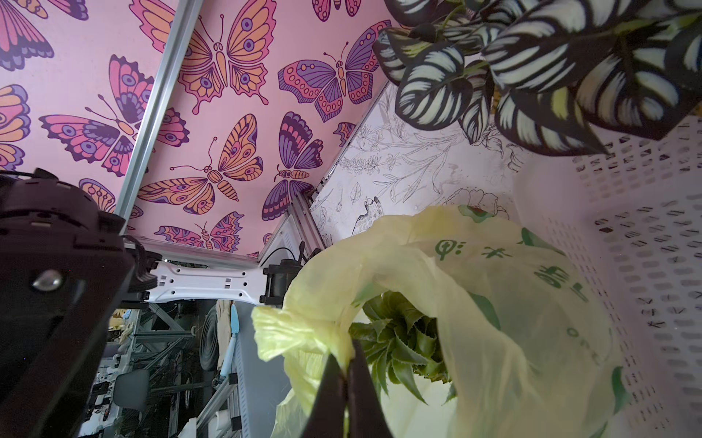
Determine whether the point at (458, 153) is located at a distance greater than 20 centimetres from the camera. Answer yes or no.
yes
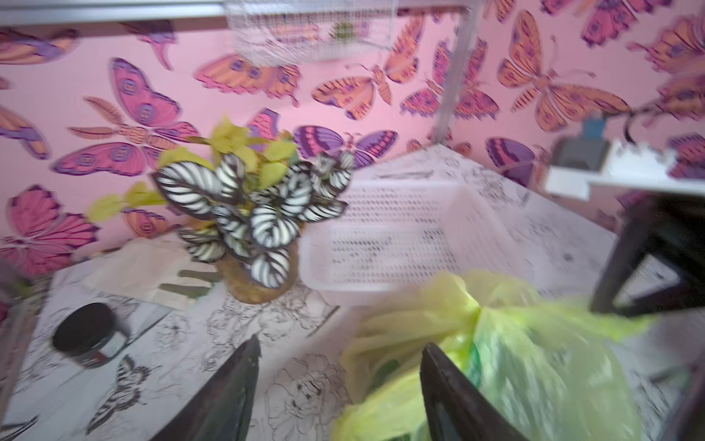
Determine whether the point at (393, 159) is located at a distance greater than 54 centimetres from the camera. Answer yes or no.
yes
